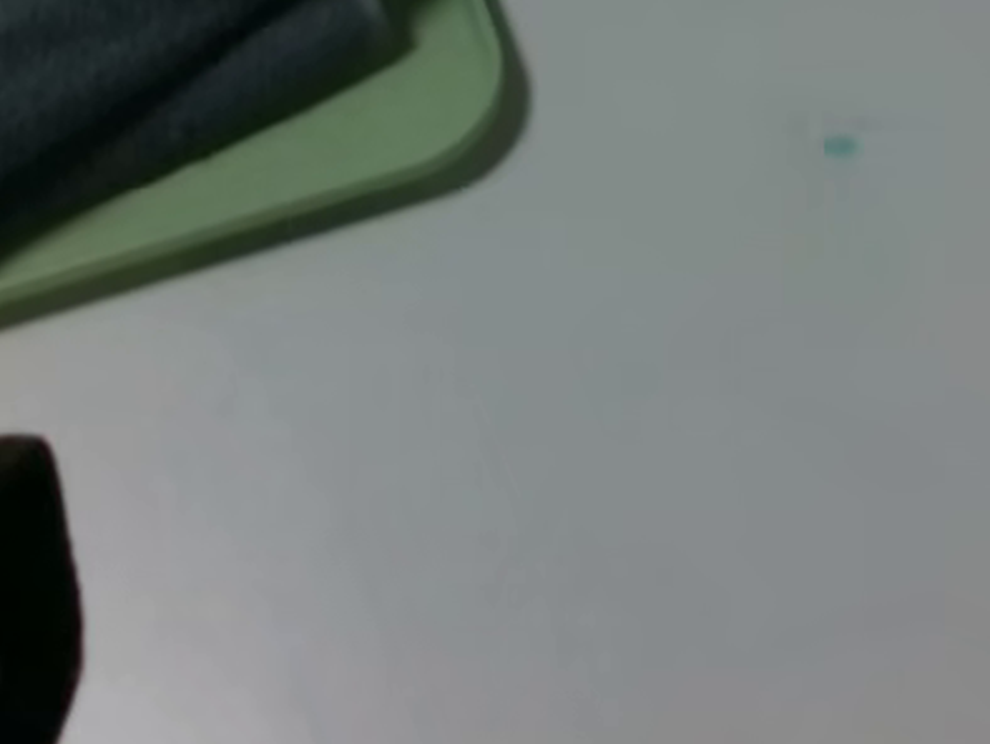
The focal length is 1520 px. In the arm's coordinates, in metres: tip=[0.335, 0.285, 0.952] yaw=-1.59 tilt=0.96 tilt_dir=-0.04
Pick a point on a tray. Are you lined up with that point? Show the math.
Tray: pixel (413, 86)
Going straight down, the gripper lands: below the picture
Offset right in the picture ≈ -0.058 m
Offset up in the picture ≈ 0.206 m
Picture right, in the arm's axes = (cos(yaw), sin(yaw)) = (cos(-1.59), sin(-1.59)) = (-0.019, -1.000)
Picture up, in the arm's axes = (-sin(yaw), cos(yaw)) = (1.000, -0.019)
Move = offset right * picture right + offset up * picture up = -0.058 * (-0.019, -1.000) + 0.206 * (1.000, -0.019) = (0.207, 0.054) m
Goal = tip + move = (0.335, 0.285) + (0.207, 0.054) = (0.542, 0.339) m
Distance to move = sqrt(0.207^2 + 0.054^2) = 0.214 m
Lined up (within 0.02 m)? 0.214 >= 0.02, so no
